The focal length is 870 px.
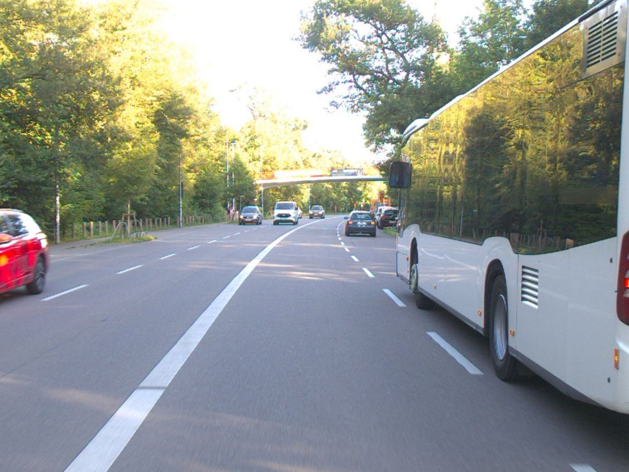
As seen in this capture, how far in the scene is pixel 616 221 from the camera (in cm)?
525

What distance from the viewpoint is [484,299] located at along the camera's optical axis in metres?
9.04

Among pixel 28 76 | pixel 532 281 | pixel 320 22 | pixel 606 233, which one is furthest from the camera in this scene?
pixel 320 22

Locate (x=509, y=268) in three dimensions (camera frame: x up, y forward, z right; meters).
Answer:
(-0.28, 7.95, 1.77)

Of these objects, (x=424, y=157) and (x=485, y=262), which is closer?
(x=485, y=262)

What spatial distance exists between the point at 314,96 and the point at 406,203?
42243 millimetres

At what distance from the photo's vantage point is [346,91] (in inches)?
2369

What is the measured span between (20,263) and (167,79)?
57262 millimetres

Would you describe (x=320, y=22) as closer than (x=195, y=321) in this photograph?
No

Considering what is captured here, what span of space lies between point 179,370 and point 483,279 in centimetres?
322

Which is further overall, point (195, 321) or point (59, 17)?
point (59, 17)

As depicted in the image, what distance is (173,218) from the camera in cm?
7331

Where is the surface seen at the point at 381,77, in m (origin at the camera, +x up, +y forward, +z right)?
(9.91, 56.87, 4.39)

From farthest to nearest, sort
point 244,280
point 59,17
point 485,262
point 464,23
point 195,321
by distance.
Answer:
point 464,23
point 59,17
point 244,280
point 195,321
point 485,262

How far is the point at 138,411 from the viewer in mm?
6689

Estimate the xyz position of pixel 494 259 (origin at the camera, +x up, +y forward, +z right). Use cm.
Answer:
(-22, 864, 177)

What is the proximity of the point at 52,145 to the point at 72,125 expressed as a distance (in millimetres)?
2643

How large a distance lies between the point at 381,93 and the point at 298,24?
7819 mm

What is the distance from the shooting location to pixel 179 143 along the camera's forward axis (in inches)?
2705

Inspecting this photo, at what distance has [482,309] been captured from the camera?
9.14 m

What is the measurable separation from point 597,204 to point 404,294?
10432mm

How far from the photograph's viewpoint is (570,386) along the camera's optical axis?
6.25 meters

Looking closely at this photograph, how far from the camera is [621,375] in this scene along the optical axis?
17.1ft
